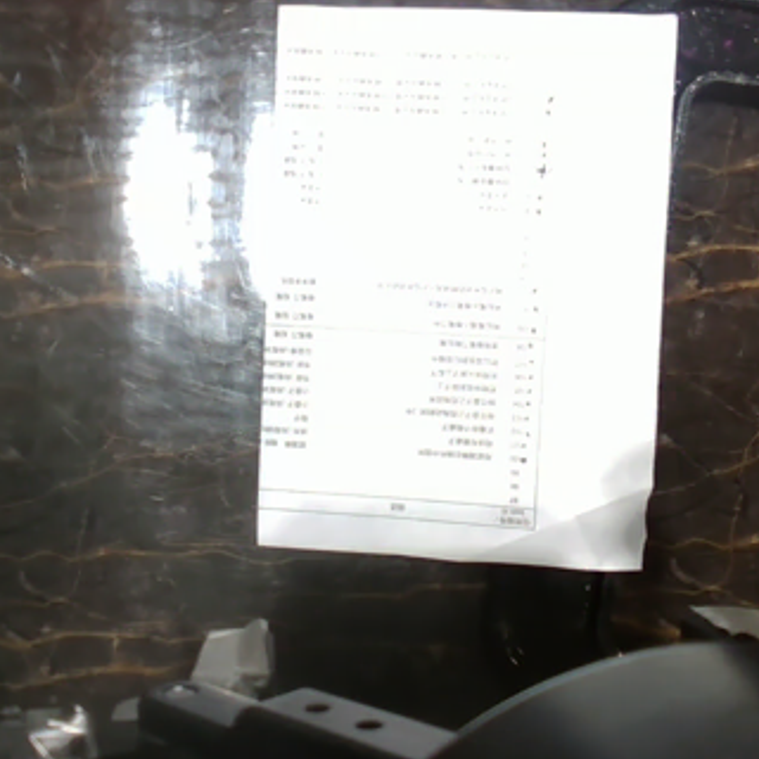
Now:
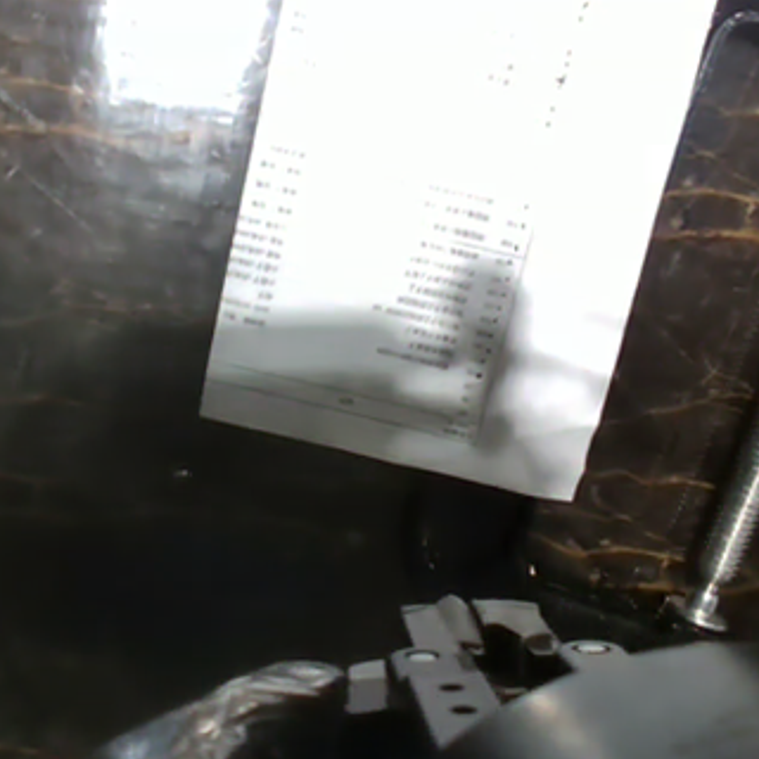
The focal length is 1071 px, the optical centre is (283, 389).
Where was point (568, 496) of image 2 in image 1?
[638, 565]
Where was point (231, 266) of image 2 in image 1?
[265, 396]
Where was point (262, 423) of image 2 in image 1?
[320, 544]
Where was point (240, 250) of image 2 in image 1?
[271, 379]
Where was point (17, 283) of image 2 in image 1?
[71, 446]
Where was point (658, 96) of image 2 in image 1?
[641, 167]
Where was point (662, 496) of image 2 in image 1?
[748, 560]
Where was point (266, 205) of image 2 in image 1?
[288, 333]
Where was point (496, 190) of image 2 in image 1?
[504, 282]
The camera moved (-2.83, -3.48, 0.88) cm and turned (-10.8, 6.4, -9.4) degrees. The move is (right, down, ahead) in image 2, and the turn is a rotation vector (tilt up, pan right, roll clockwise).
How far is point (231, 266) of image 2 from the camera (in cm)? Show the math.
Same point in image 1: (265, 396)
Lens distortion: small
Corrected for the turn = (265, 396) rotated by (10.8, -6.4, 9.4) degrees = (159, 179)
Parallax in y = 179 − 266 = -87 px
Pixels from centre = 179 − 389 = -210 px
Depth = (focal length × move down − pixels from centre × move ahead) / parallax = (1071 × (-3.48) − (-210) × 0.88) / (-87) = (-3727.08 − (-184.8)) / (-87) = -3542.28 / (-87) = 40.7 cm
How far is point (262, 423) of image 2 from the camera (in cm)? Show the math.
Same point in image 1: (320, 544)
Lens distortion: small
Corrected for the turn = (320, 544) rotated by (10.8, -6.4, 9.4) degrees = (191, 336)
Parallax in y = 336 − 423 = -87 px
Pixels from centre = 336 − 389 = -53 px
Depth = (focal length × move down − pixels from centre × move ahead) / parallax = (1071 × (-3.48) − (-53) × 0.88) / (-87) = (-3727.08 − (-46.64)) / (-87) = -3680.44 / (-87) = 42.3 cm
